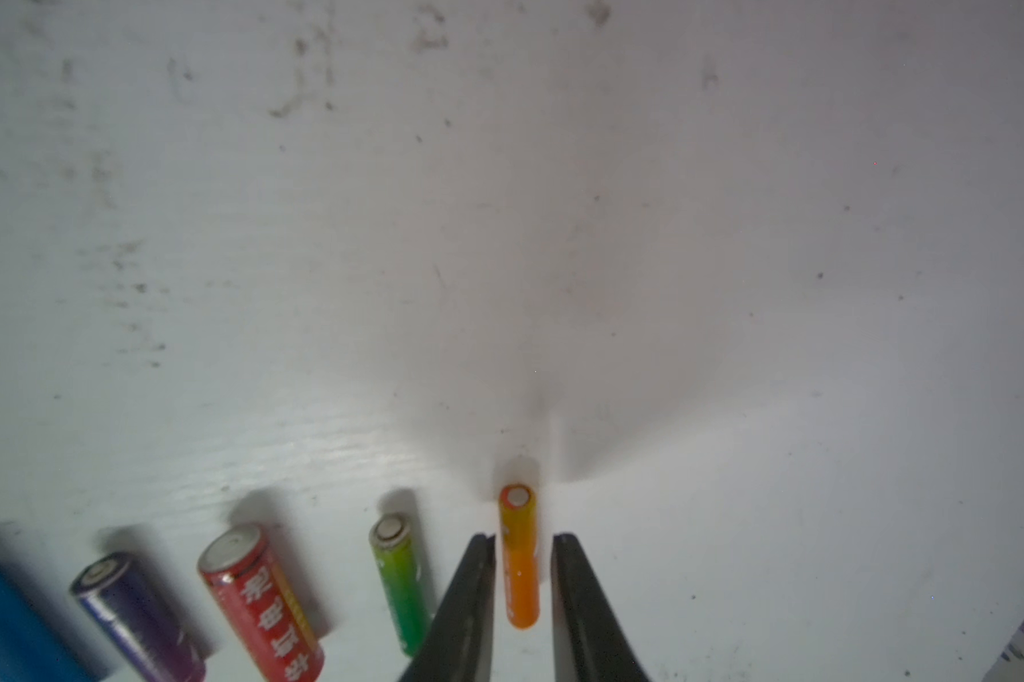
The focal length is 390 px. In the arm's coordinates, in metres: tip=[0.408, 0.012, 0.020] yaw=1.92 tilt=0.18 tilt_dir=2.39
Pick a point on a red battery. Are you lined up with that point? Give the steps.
Red battery: pixel (262, 603)
Going straight down, the gripper lands at: (512, 541)
Offset right in the image: about -0.061 m
Offset up in the image: about -0.007 m
Image right, in the arm's axes = (cos(yaw), sin(yaw)) = (cos(1.92), sin(1.92)) = (-0.342, 0.940)
Image up, in the arm's axes = (-sin(yaw), cos(yaw)) = (-0.940, -0.342)
Move = offset right * image right + offset up * image up = -0.061 * (-0.342, 0.940) + (-0.007) * (-0.940, -0.342) = (0.027, -0.055) m
Target = tip + move = (0.408, 0.012) + (0.027, -0.055) = (0.435, -0.043) m
Distance to move = sqrt(0.027^2 + (-0.055)^2) = 0.061 m
Lined up (within 0.02 m)? 0.061 >= 0.02, so no
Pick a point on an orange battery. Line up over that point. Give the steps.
Orange battery: pixel (520, 560)
Going straight down, the gripper lands at: (512, 541)
Offset right in the image: about 0.002 m
Offset up in the image: about -0.006 m
Image right, in the arm's axes = (cos(yaw), sin(yaw)) = (cos(1.92), sin(1.92)) = (-0.342, 0.940)
Image up, in the arm's axes = (-sin(yaw), cos(yaw)) = (-0.940, -0.342)
Move = offset right * image right + offset up * image up = 0.002 * (-0.342, 0.940) + (-0.006) * (-0.940, -0.342) = (0.005, 0.004) m
Target = tip + move = (0.408, 0.012) + (0.005, 0.004) = (0.413, 0.016) m
Distance to move = sqrt(0.005^2 + 0.004^2) = 0.006 m
Lined up already (within 0.02 m)? 0.006 < 0.02, so yes
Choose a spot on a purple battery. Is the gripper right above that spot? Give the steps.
Purple battery: pixel (136, 620)
Going straight down, the gripper lands at: (512, 541)
Offset right in the image: about -0.091 m
Offset up in the image: about -0.011 m
Image right, in the arm's axes = (cos(yaw), sin(yaw)) = (cos(1.92), sin(1.92)) = (-0.342, 0.940)
Image up, in the arm's axes = (-sin(yaw), cos(yaw)) = (-0.940, -0.342)
Move = offset right * image right + offset up * image up = -0.091 * (-0.342, 0.940) + (-0.011) * (-0.940, -0.342) = (0.041, -0.082) m
Target = tip + move = (0.408, 0.012) + (0.041, -0.082) = (0.449, -0.070) m
Distance to move = sqrt(0.041^2 + (-0.082)^2) = 0.092 m
Lined up (within 0.02 m)? 0.092 >= 0.02, so no
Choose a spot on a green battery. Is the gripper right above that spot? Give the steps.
Green battery: pixel (400, 580)
Going straight down, the gripper lands at: (512, 541)
Offset right in the image: about -0.029 m
Offset up in the image: about -0.007 m
Image right, in the arm's axes = (cos(yaw), sin(yaw)) = (cos(1.92), sin(1.92)) = (-0.342, 0.940)
Image up, in the arm's axes = (-sin(yaw), cos(yaw)) = (-0.940, -0.342)
Move = offset right * image right + offset up * image up = -0.029 * (-0.342, 0.940) + (-0.007) * (-0.940, -0.342) = (0.016, -0.025) m
Target = tip + move = (0.408, 0.012) + (0.016, -0.025) = (0.424, -0.013) m
Distance to move = sqrt(0.016^2 + (-0.025)^2) = 0.030 m
Lined up (within 0.02 m)? 0.030 >= 0.02, so no
